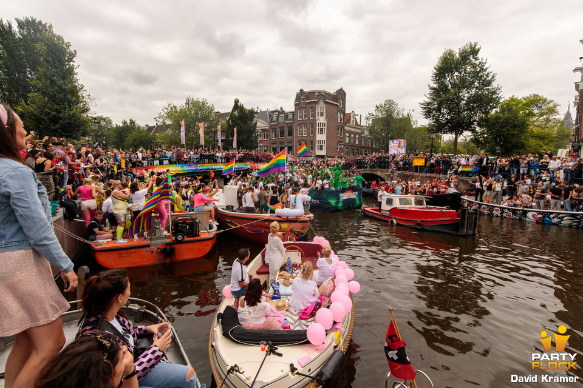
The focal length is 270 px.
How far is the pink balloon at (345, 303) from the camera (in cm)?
525.8
